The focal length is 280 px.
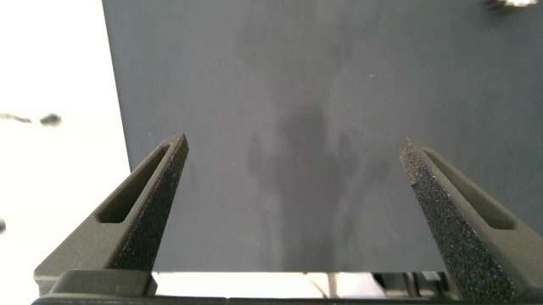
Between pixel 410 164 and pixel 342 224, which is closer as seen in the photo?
pixel 410 164

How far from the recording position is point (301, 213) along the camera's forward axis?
0.35 m

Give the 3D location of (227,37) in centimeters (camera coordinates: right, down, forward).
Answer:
(-5.3, -13.9, 33.2)

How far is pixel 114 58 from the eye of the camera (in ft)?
1.15

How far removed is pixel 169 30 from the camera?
339mm

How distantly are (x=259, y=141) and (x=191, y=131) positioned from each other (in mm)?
89

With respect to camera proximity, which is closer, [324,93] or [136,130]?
[324,93]

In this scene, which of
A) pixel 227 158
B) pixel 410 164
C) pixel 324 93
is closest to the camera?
pixel 410 164

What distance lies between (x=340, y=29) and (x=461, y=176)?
26.8cm

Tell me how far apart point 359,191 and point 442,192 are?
256 millimetres

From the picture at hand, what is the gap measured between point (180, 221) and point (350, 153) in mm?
242

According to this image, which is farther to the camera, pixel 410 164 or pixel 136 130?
pixel 136 130

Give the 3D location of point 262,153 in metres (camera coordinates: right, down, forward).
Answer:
(-0.011, 0.002, 0.348)

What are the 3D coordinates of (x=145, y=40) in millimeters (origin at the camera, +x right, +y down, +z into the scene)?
(-158, -141, 344)

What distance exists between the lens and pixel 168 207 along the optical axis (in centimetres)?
10.2

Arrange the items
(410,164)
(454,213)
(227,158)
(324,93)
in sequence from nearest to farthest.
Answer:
(454,213) < (410,164) < (324,93) < (227,158)

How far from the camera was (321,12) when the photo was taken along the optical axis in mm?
317

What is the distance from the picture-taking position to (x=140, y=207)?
81 mm

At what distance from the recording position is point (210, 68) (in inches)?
13.37

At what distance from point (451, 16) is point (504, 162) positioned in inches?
6.99

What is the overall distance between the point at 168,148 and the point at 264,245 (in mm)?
284

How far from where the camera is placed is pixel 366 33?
1.034 feet

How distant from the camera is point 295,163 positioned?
345mm
